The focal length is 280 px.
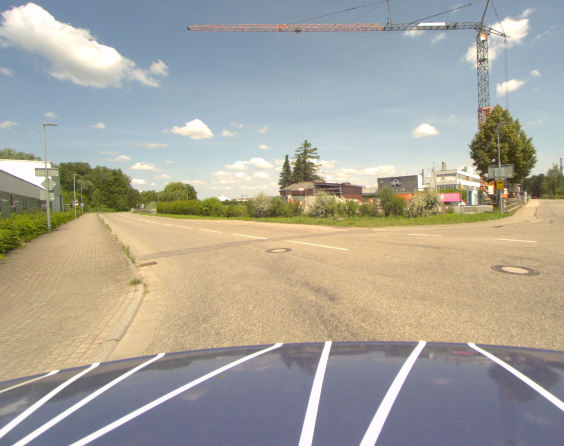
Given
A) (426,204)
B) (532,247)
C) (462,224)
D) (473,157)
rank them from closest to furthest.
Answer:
(532,247) < (462,224) < (426,204) < (473,157)

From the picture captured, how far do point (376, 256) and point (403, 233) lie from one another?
18.9ft

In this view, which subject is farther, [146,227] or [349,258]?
[146,227]

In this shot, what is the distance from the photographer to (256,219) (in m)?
29.5

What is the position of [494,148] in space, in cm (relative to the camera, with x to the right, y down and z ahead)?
(2269, -791, 2586)

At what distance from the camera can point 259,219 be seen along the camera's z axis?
26.8 meters

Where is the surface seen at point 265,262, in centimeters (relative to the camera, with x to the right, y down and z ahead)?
(-37, 104, 773)

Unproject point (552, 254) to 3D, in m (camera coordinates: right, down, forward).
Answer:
(7.10, 0.87, 6.27)

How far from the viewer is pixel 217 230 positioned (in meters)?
18.6

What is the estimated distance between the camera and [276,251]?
9.20m

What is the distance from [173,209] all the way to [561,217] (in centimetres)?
4948

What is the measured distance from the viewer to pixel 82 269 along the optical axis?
810 cm

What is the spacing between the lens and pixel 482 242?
875cm

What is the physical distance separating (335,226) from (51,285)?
43.6ft

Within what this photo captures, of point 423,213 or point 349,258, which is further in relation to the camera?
point 423,213

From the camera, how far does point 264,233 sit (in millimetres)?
15549

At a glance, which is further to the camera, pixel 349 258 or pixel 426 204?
pixel 426 204

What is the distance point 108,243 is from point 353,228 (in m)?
11.9

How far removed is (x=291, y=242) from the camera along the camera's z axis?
11.4 meters

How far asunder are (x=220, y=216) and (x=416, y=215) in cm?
2367

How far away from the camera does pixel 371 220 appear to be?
64.1 feet

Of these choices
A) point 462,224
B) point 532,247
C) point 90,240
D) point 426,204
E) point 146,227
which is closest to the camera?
point 532,247

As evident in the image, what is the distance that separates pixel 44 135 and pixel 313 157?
2476 inches
